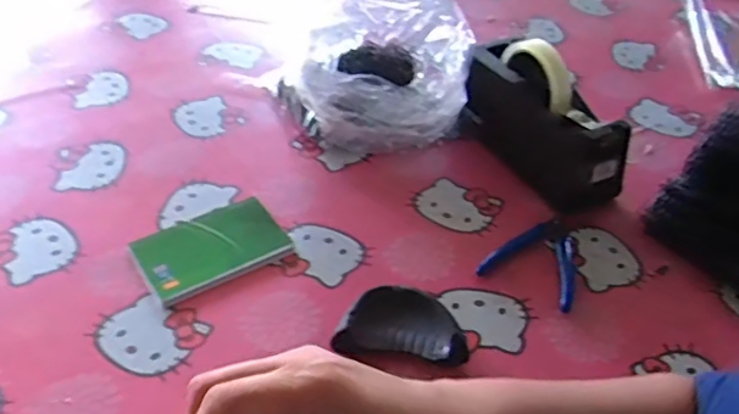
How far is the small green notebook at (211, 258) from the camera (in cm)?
63.8
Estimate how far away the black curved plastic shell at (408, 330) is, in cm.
56.7
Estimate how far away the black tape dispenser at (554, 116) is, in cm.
71.9
